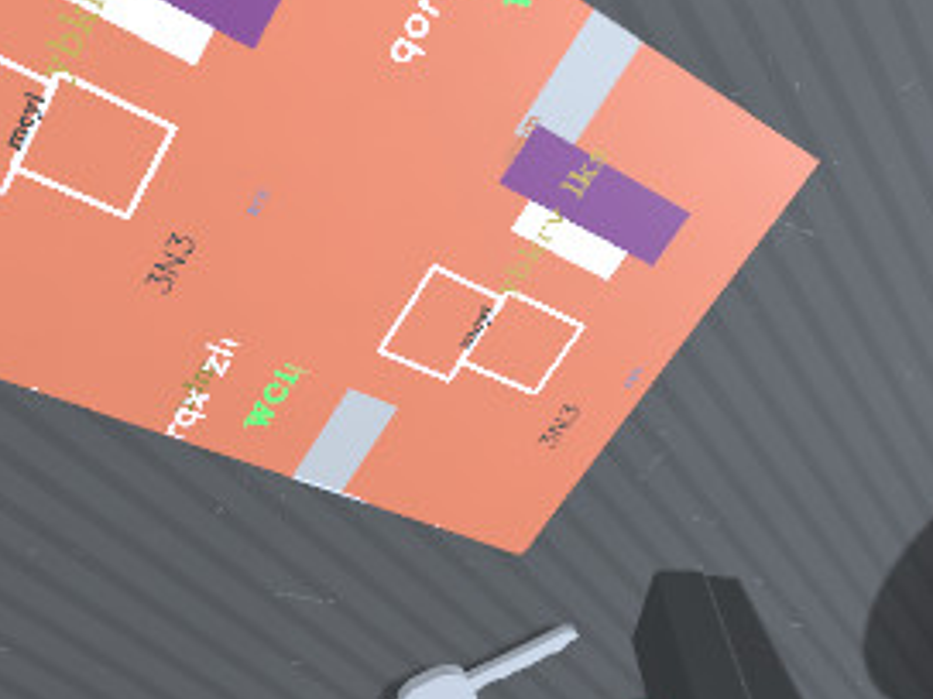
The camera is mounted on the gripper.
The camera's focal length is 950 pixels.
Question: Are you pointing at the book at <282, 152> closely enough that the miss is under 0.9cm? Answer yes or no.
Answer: No.

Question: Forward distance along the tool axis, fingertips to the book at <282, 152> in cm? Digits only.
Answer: 8.4

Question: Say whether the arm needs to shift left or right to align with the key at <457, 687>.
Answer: right

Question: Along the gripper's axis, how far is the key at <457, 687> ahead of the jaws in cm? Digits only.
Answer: 7.5

